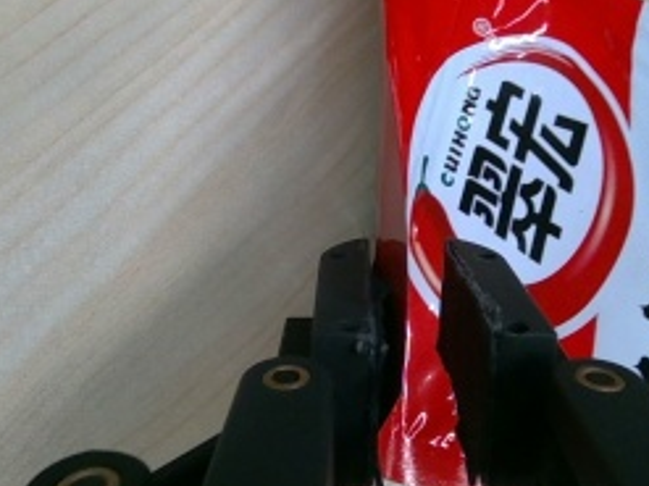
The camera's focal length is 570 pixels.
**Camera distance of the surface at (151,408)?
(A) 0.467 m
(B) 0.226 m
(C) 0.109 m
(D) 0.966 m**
C

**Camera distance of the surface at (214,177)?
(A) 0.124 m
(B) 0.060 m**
A

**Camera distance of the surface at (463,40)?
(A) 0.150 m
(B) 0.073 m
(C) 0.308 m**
A

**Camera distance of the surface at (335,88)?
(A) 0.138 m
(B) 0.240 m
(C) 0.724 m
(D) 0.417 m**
A

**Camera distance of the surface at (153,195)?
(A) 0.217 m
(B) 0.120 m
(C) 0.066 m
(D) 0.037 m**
B

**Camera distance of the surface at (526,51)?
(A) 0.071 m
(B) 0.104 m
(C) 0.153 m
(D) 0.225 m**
C

